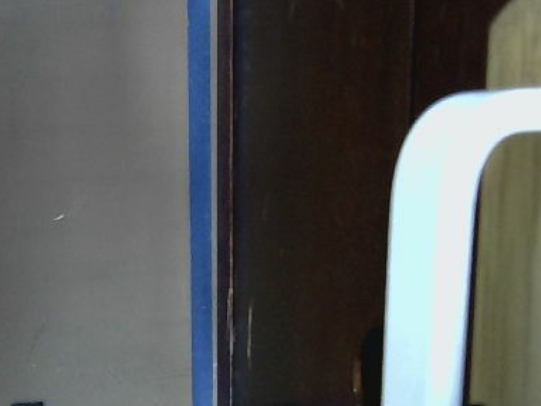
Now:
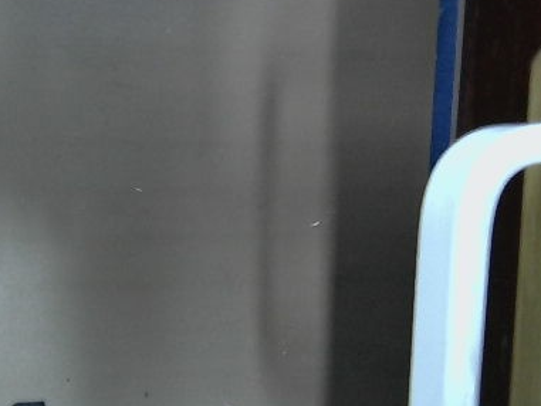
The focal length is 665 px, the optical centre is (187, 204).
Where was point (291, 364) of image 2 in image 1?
[43, 377]
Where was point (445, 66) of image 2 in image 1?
[199, 32]
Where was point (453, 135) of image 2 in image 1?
[214, 110]
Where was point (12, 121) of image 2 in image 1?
out of view
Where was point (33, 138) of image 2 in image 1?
out of view
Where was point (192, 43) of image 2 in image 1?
out of view
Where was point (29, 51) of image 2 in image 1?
out of view
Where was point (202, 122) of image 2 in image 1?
out of view
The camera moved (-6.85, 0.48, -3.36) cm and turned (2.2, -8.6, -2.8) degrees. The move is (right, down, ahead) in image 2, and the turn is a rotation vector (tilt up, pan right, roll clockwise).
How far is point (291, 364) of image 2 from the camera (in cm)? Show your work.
Match in image 1: (43, 377)
Lens distortion: small
Corrected for the turn = (43, 377) rotated by (-2.2, 8.6, 2.8) degrees = (135, 396)
Shift in x = 135 - 291 = -156 px
Pixels from centre = 135 - 187 = -52 px
Depth = (focal length · move right - pixels from centre · move ahead) / shift = (665 · (-6.85) - (-52) · (-3.36)) / (-156) = (-4555.25 - 174.72) / (-156) = -4729.97 / (-156) = 30.3 cm
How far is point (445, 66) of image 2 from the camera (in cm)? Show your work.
Match in image 1: (199, 32)
Lens distortion: small
Corrected for the turn = (199, 32) rotated by (-2.2, 8.6, 2.8) degrees = (307, 60)
Shift in x = 307 - 445 = -138 px
Pixels from centre = 307 - 187 = 120 px
Depth = (focal length · move right - pixels from centre · move ahead) / shift = (665 · (-6.85) - 120 · (-3.36)) / (-138) = (-4555.25 - (-403.2)) / (-138) = -4152.05 / (-138) = 30.1 cm
